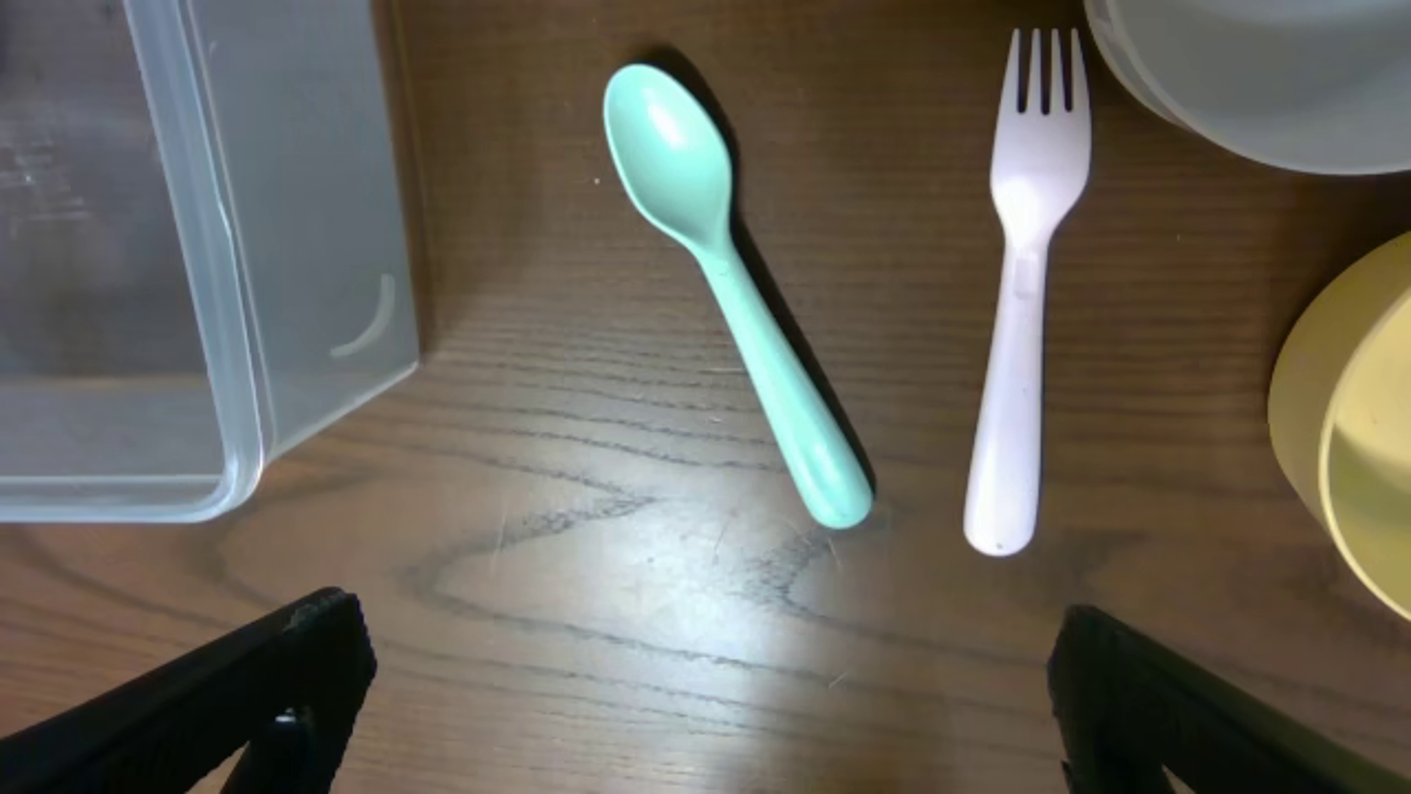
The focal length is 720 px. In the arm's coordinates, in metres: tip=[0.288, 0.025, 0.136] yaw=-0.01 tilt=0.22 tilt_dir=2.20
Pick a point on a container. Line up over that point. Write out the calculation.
Container: at (128, 294)
Where the gripper would land: (760, 396)
Gap right in the picture ≈ -0.238 m
Gap up in the picture ≈ 0.027 m
Picture right, in the arm's axes = (cos(yaw), sin(yaw)) = (cos(-0.01), sin(-0.01)) = (1.000, -0.010)
Picture up, in the arm's axes = (-sin(yaw), cos(yaw)) = (0.010, 1.000)
Move = gap right * picture right + gap up * picture up = -0.238 * (1.000, -0.010) + 0.027 * (0.010, 1.000) = (-0.238, 0.029) m
New position = tip + move = (0.288, 0.025) + (-0.238, 0.029) = (0.050, 0.054) m
Length of the move = sqrt((-0.238)^2 + 0.029^2) = 0.240 m
Already lined up (within 0.02 m)? 0.240 >= 0.02, so no
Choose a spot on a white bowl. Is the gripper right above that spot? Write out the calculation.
White bowl: at (1275, 76)
Where the gripper would land: (760, 396)
Gap right in the picture ≈ 0.135 m
Gap up in the picture ≈ 0.094 m
Picture right, in the arm's axes = (cos(yaw), sin(yaw)) = (cos(-0.01), sin(-0.01)) = (1.000, -0.010)
Picture up, in the arm's axes = (-sin(yaw), cos(yaw)) = (0.010, 1.000)
Move = gap right * picture right + gap up * picture up = 0.135 * (1.000, -0.010) + 0.094 * (0.010, 1.000) = (0.136, 0.093) m
New position = tip + move = (0.288, 0.025) + (0.136, 0.093) = (0.424, 0.118) m
Length of the move = sqrt(0.136^2 + 0.093^2) = 0.165 m
Lined up (within 0.02 m)? 0.165 >= 0.02, so no
